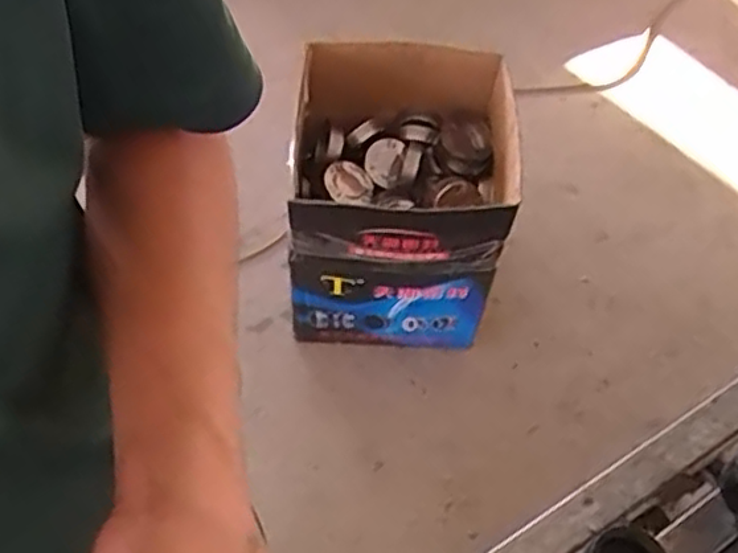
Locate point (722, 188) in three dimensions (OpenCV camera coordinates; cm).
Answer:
(86.9, -21.6, 189.1)

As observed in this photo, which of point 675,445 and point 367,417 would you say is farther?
point 367,417

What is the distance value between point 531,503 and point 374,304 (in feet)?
1.56

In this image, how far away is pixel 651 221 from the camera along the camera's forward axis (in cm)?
181.6

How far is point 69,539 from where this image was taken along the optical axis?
1.161ft

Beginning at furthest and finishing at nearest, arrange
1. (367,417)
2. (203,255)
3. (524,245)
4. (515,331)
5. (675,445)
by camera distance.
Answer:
(524,245)
(515,331)
(367,417)
(675,445)
(203,255)

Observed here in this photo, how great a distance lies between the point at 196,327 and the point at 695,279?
5.244 feet

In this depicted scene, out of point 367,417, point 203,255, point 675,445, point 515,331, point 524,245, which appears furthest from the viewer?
point 524,245

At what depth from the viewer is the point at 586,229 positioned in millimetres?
1853

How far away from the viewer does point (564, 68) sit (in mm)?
2244

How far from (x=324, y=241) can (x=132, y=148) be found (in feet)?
2.94

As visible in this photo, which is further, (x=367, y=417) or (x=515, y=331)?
(x=515, y=331)

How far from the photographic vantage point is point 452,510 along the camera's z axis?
145.7 centimetres

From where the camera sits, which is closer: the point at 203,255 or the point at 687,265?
the point at 203,255

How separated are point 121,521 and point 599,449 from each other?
4.513 ft

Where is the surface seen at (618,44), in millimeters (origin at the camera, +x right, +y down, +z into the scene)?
(711, -662, 2197)

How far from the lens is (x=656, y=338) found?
167.7 centimetres

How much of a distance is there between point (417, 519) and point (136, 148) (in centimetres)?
119.2

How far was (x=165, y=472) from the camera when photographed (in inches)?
11.66

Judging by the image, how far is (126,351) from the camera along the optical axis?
0.35 meters

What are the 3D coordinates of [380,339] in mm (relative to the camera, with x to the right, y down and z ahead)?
(24, 132, 1620)

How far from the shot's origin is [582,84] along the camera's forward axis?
7.186 ft

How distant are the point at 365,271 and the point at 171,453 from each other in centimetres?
108.7
